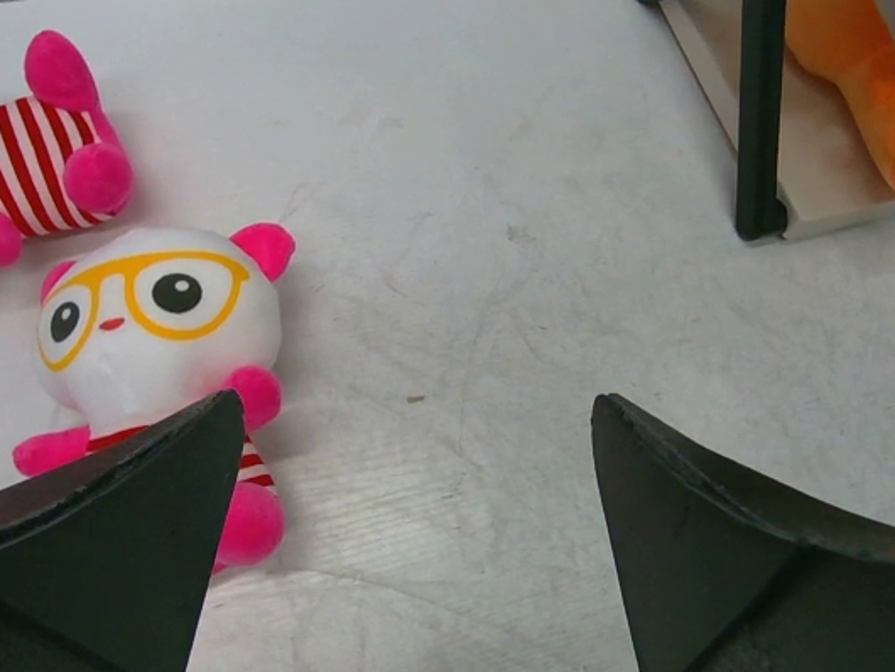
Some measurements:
Q: Range to the stuffed toy near 34,166?
A: about 35.9 centimetres
Q: In order to align with the stuffed toy near 34,166, should the arm translate left or right?
A: left
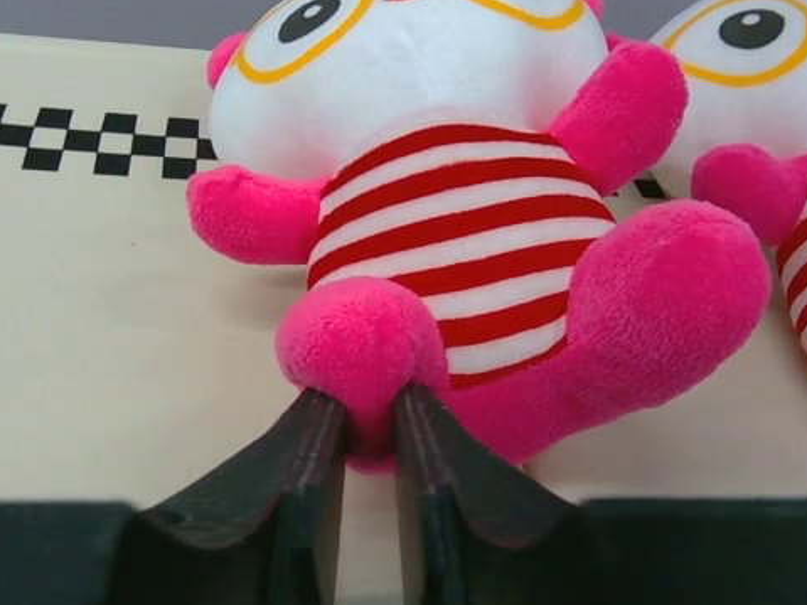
Q: Range to the stuffed toy near 428,120?
A: about 17.6 centimetres
Q: In order to align with the stuffed toy near 428,120, should the arm translate left or right?
A: right
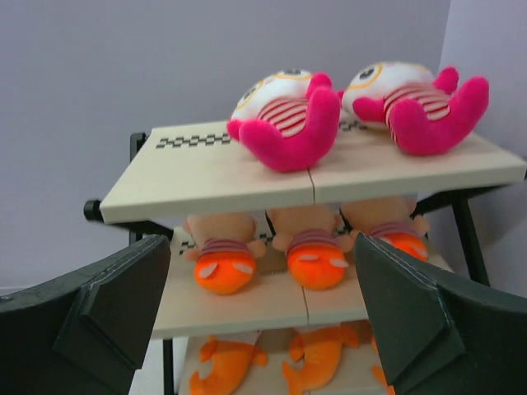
Q: Range to the stuffed toy near 286,117?
A: about 35.9 centimetres
Q: In order to align with the top board near 189,169, should the arm translate left or right?
A: left
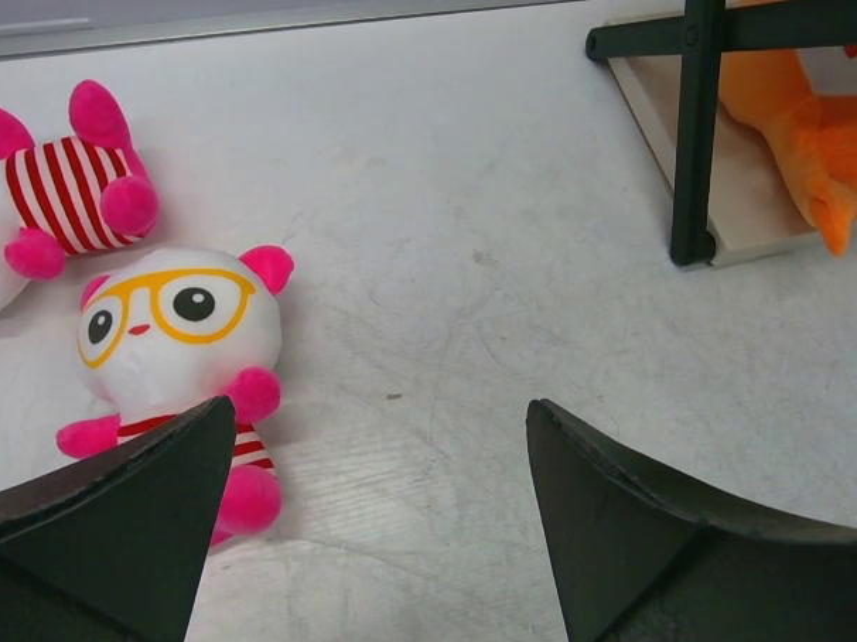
Q: Range to the stuffed toy near 180,331?
A: about 30.3 centimetres
Q: In order to align with the stuffed toy near 180,331, should the arm translate left or right?
A: left
